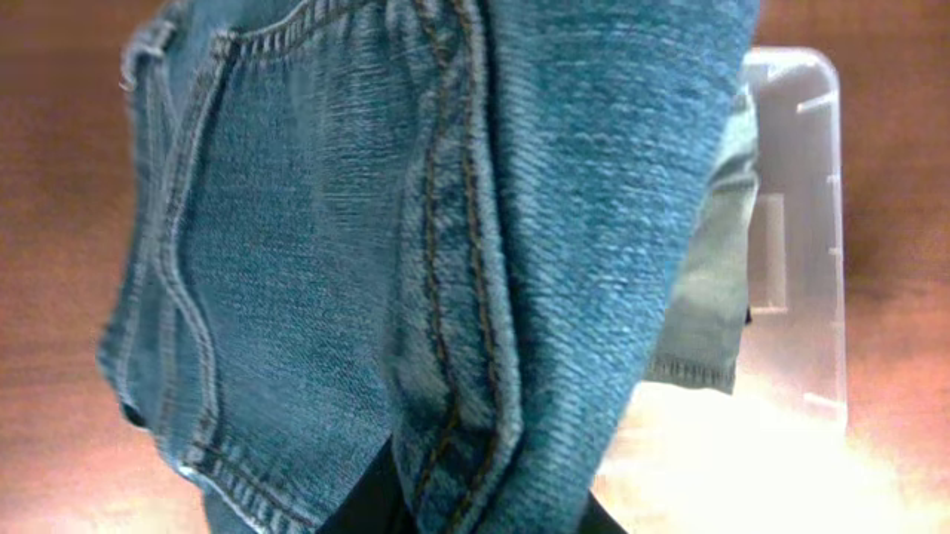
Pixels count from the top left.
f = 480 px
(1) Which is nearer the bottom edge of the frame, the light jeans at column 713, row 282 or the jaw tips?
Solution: the jaw tips
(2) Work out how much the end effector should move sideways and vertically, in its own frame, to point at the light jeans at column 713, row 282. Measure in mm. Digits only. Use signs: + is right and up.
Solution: (179, -97)
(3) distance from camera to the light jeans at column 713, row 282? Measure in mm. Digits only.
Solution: 362
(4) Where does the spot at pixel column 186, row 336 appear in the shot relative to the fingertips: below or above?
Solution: above
